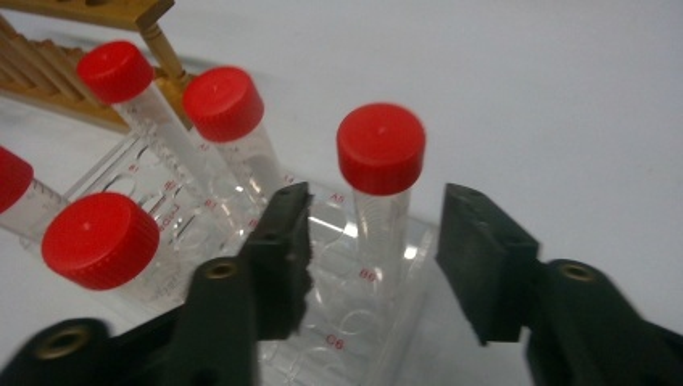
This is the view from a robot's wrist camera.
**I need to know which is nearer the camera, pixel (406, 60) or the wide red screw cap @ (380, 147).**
It looks like the wide red screw cap @ (380, 147) is nearer.

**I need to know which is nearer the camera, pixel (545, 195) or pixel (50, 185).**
It looks like pixel (545, 195) is nearer.

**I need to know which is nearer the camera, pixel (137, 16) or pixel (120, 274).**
It looks like pixel (120, 274) is nearer.

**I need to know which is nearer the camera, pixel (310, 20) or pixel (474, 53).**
It looks like pixel (474, 53) is nearer.

